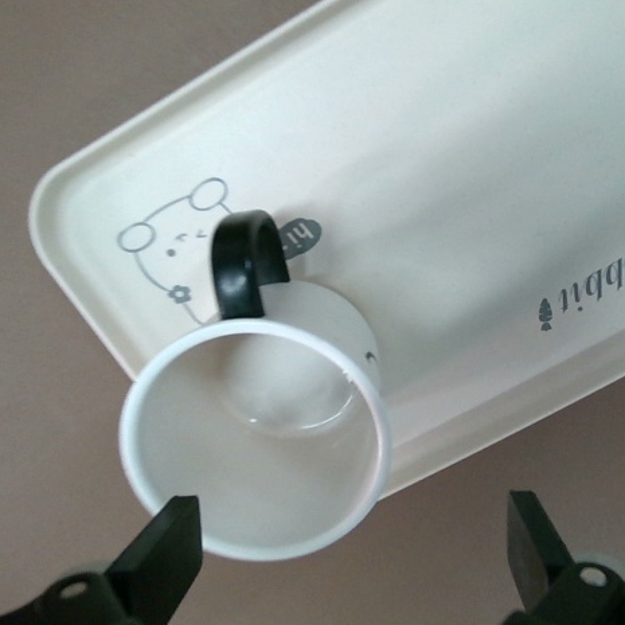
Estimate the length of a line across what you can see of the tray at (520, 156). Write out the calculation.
Real span ≈ 22.5 cm
Edges: (305, 10), (520, 428)
Apparent span = sqrt((520 - 305)^2 + (428 - 10)^2) = 470 px
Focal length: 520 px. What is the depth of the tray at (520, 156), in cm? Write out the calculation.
Depth = focal length * real span / apparent span = 520 * 22.5 / 470 = 24.9 cm
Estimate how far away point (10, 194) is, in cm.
24.2
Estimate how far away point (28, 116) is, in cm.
23.3
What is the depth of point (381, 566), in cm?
30.4
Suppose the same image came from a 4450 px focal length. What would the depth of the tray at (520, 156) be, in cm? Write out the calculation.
Depth = focal length * real span / apparent span = 4450 * 22.5 / 470 = 213.0 cm
